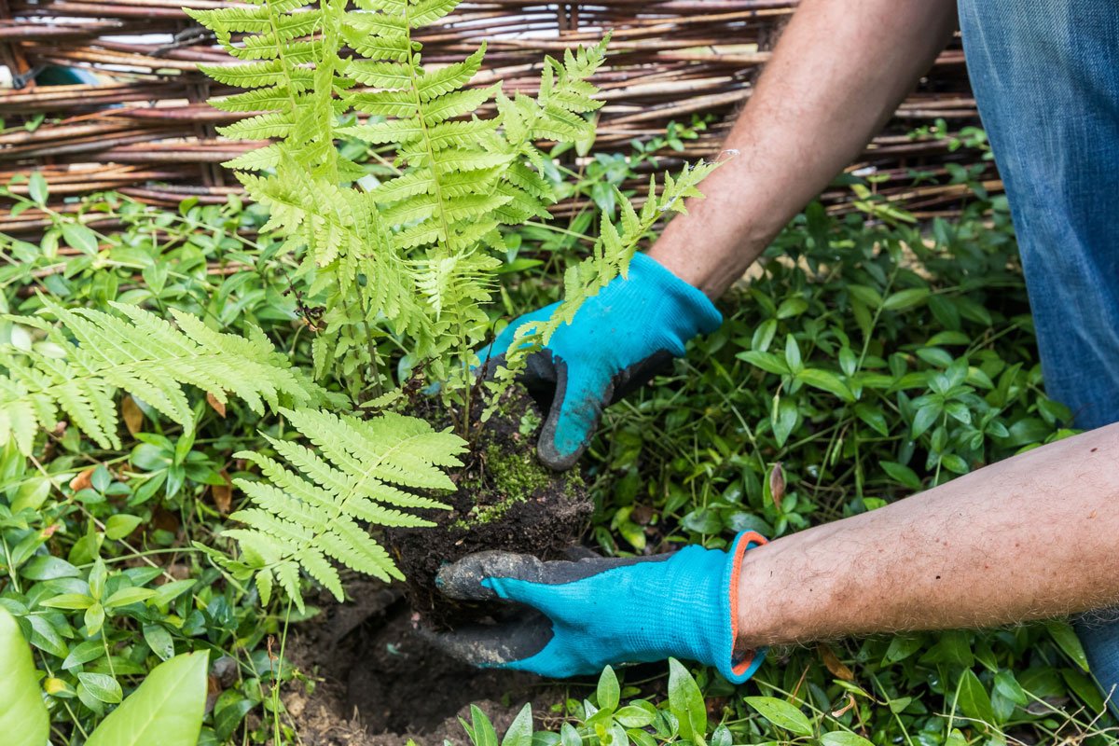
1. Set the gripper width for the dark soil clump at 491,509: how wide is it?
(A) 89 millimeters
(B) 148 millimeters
B
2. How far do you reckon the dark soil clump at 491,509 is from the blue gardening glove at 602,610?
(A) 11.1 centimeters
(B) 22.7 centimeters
A
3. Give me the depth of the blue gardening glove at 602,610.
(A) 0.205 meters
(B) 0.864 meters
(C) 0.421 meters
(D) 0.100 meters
B
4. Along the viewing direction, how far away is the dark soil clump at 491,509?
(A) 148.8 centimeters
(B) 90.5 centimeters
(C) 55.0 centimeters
B
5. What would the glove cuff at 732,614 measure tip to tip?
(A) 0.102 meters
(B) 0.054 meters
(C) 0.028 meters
A
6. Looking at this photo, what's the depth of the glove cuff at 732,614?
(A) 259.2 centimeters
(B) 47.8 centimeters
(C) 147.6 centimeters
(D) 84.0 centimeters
D
